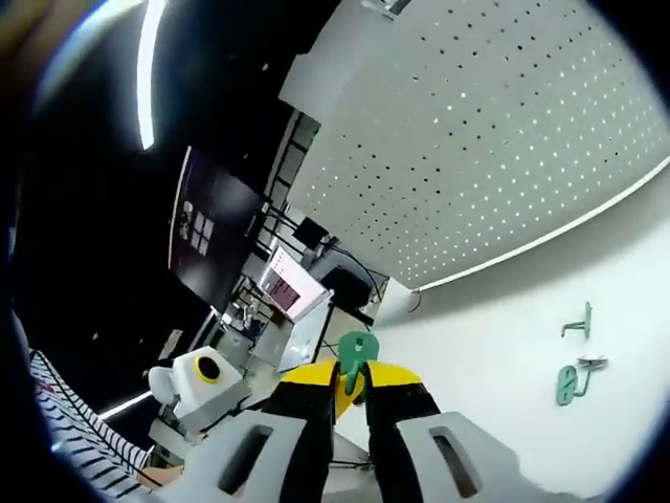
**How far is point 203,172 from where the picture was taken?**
About 521 mm.

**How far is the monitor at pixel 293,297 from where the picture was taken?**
About 831 mm.

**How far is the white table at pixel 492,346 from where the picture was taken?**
About 253 mm.

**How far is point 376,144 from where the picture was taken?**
About 277 mm.

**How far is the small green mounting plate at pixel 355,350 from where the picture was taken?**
About 124 mm.

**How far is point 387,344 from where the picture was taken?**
About 494 mm.

